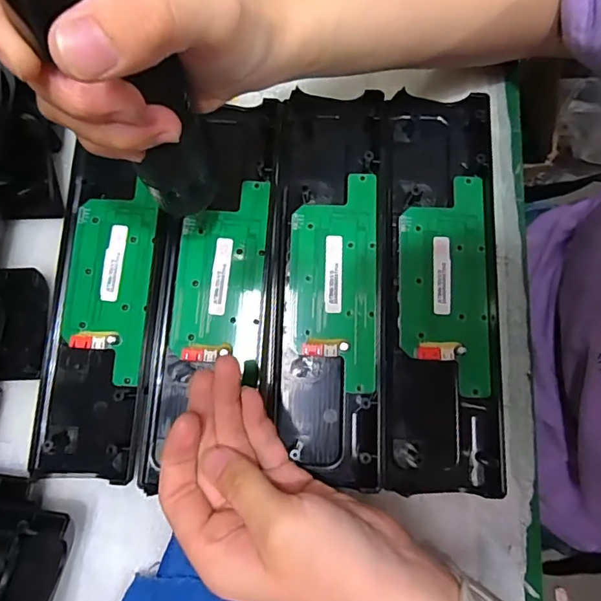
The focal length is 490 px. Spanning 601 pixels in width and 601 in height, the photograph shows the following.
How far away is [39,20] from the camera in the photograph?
0.14 metres

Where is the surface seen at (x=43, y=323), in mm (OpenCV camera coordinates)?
(-160, 13, 315)

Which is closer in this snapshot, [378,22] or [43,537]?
[378,22]

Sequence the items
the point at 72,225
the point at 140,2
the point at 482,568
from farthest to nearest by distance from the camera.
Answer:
the point at 72,225 → the point at 482,568 → the point at 140,2

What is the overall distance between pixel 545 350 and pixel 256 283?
0.23m

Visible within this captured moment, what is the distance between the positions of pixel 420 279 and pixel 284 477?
0.460 feet

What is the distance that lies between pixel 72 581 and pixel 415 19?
362 millimetres

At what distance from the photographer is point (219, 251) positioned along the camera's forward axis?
31.3 cm

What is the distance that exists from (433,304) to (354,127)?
13.0 centimetres

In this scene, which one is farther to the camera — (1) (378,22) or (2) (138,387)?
(2) (138,387)

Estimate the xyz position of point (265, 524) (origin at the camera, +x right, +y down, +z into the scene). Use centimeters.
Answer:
(-1.4, 9.0, 20.4)

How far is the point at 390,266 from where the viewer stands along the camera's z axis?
1.017 feet

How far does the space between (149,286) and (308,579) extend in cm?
19.3

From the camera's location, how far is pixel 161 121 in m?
0.18

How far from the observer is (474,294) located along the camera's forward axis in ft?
0.99

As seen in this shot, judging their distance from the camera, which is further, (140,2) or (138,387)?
(138,387)

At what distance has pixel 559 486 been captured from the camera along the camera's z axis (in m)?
0.38

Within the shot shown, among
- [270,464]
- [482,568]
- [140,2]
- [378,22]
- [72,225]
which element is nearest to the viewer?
[140,2]

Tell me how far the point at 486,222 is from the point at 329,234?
10.1cm

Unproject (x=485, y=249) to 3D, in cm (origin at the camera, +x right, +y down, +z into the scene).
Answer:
(11.8, -3.3, 30.6)

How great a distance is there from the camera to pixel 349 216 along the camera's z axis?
0.31m

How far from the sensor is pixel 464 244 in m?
0.30

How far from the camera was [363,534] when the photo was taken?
8.34 inches
